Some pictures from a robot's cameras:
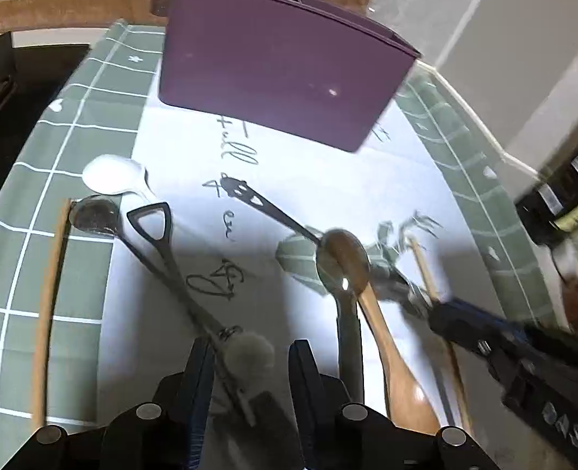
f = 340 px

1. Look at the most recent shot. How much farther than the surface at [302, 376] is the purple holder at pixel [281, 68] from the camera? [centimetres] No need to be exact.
13 centimetres
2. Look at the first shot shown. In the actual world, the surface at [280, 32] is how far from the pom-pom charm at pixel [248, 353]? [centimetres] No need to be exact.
20 centimetres
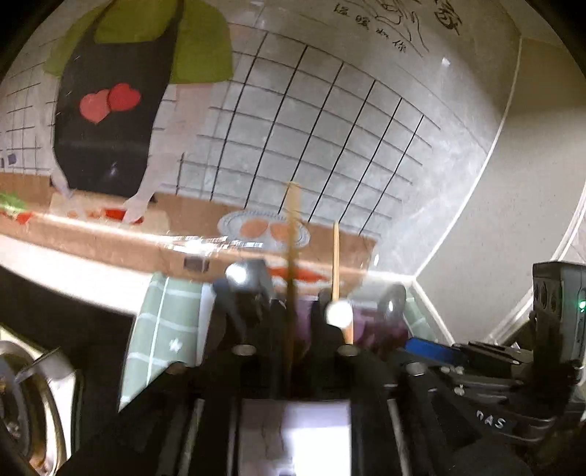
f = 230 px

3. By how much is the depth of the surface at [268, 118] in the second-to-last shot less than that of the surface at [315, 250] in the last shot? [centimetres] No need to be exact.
5 centimetres
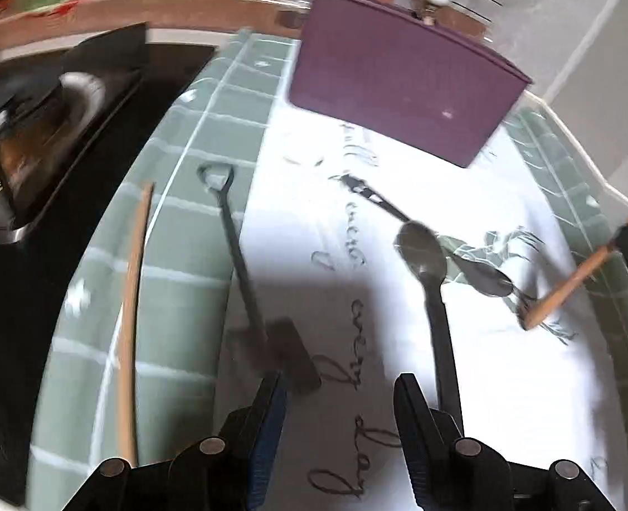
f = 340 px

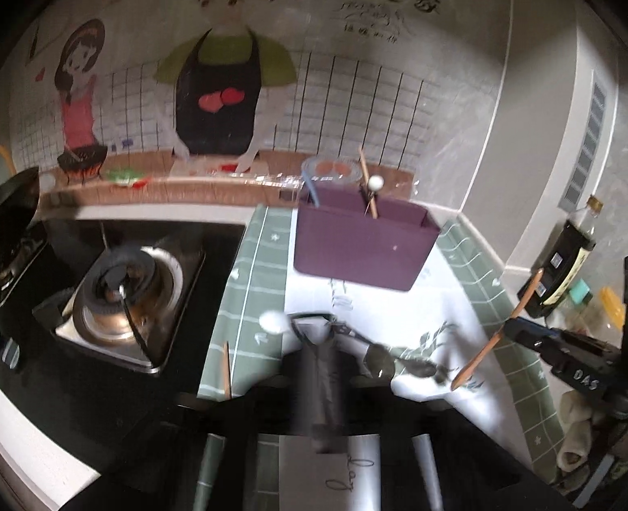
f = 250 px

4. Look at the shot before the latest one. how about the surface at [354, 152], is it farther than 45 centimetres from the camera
no
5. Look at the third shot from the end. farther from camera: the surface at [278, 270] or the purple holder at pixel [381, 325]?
the surface at [278, 270]
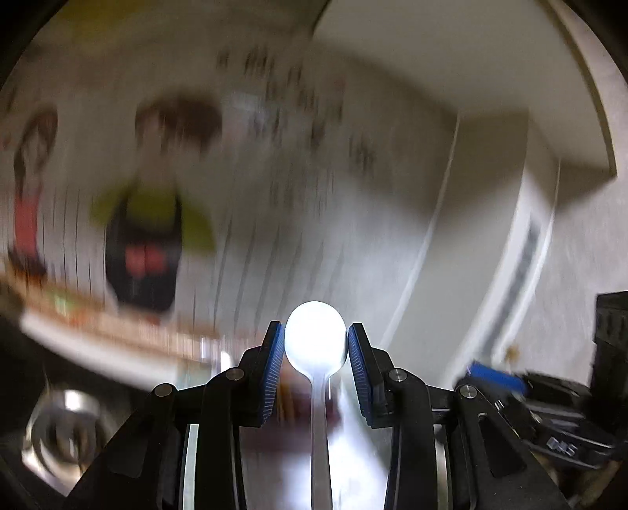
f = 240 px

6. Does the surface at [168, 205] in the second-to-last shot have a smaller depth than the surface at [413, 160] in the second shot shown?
no
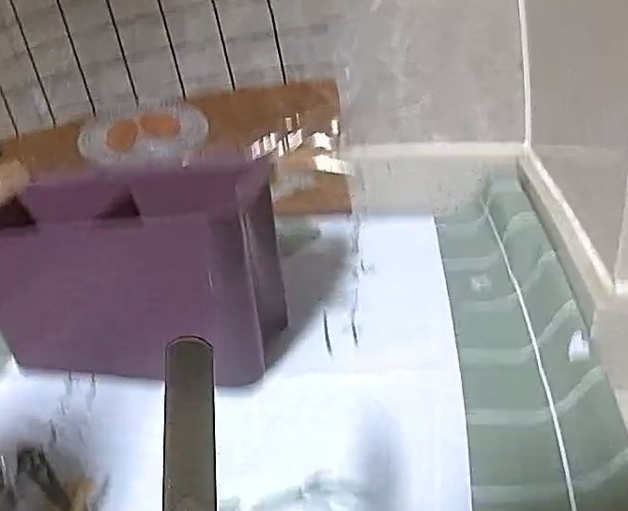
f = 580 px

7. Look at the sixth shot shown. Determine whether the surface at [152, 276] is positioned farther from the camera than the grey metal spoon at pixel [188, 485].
yes
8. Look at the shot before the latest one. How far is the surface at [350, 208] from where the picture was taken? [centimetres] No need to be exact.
42 centimetres
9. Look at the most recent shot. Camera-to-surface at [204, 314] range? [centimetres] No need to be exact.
29 centimetres
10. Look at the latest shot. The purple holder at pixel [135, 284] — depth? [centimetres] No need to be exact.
29 centimetres
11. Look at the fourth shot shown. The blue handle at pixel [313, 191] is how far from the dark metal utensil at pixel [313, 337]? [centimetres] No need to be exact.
20 centimetres
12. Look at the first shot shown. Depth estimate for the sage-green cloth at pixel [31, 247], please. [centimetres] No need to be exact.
13 centimetres
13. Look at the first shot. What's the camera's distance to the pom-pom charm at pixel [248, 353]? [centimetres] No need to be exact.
15 centimetres
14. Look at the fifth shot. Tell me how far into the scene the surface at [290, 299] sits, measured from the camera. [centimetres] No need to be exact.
45 centimetres
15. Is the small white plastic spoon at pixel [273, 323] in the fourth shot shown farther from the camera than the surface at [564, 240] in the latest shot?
no
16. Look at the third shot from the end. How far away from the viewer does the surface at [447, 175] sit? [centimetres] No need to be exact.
46 centimetres
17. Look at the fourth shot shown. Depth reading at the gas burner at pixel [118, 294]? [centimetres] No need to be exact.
23 centimetres
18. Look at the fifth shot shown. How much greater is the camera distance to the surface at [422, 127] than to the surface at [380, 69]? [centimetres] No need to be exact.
6 centimetres
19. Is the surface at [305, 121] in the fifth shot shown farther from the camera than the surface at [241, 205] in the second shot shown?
yes
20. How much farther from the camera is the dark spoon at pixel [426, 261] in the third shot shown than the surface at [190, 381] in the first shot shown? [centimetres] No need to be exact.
12 centimetres
